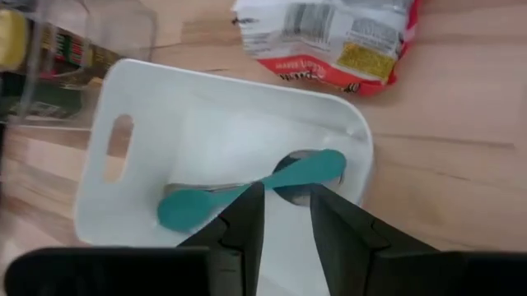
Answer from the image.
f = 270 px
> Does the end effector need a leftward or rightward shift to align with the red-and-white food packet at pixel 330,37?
right
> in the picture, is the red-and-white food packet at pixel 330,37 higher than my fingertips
yes
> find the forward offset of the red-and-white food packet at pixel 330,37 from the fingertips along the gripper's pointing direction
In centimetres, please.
7.1
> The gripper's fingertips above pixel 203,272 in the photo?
yes
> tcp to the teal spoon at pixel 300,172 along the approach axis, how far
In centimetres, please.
6.4
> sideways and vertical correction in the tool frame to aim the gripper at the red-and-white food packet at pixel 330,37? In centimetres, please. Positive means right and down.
[2.8, -6.2]
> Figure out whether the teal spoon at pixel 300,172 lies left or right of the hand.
right
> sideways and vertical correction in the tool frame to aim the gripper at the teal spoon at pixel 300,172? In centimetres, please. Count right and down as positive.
[1.3, 2.0]
